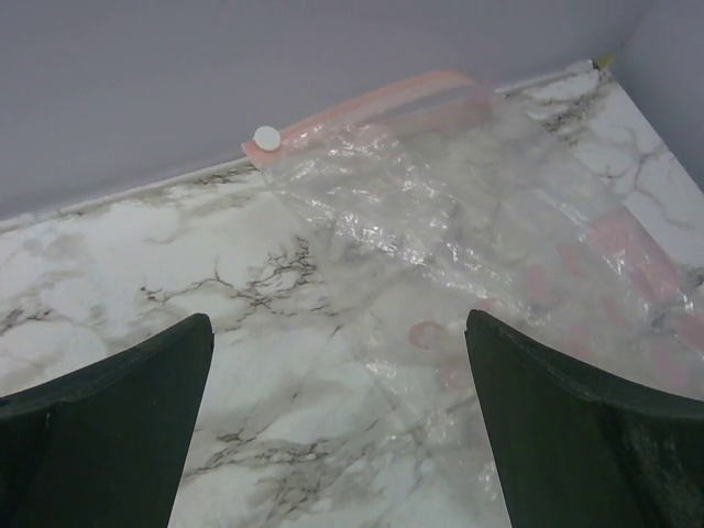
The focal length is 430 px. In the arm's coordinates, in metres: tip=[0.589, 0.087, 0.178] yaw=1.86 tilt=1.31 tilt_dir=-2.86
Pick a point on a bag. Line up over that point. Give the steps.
Bag: pixel (462, 210)
Spot straight below the gripper: (336, 393)
Offset right in the image ≈ 0.101 m
Offset up in the image ≈ 0.142 m
Image right, in the arm's axes = (cos(yaw), sin(yaw)) = (cos(1.86), sin(1.86)) = (-0.285, 0.958)
Image up, in the arm's axes = (-sin(yaw), cos(yaw)) = (-0.958, -0.285)
Move = offset right · image right + offset up · image up = 0.101 · (-0.285, 0.958) + 0.142 · (-0.958, -0.285) = (-0.165, 0.056) m
New position = tip + move = (0.589, 0.087) + (-0.165, 0.056) = (0.424, 0.143) m
Distance to move = √((-0.165)² + 0.056²) = 0.174 m
Lined up to begin with (within 0.02 m)? 0.174 ≥ 0.02, so no
